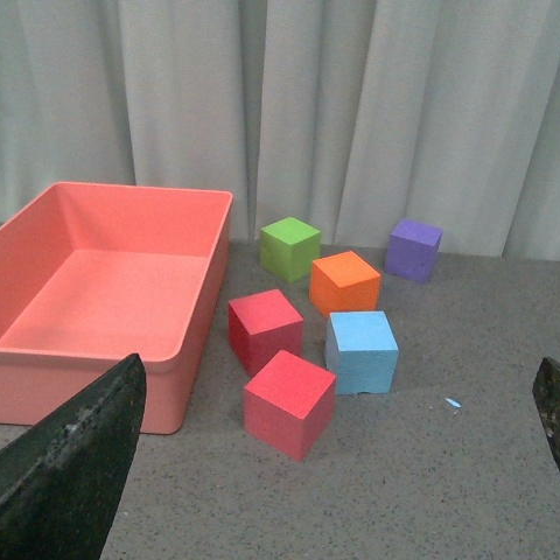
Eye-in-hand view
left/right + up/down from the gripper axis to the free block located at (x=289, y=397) left 1 cm; down 20 cm
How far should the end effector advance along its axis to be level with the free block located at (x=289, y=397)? 21 cm
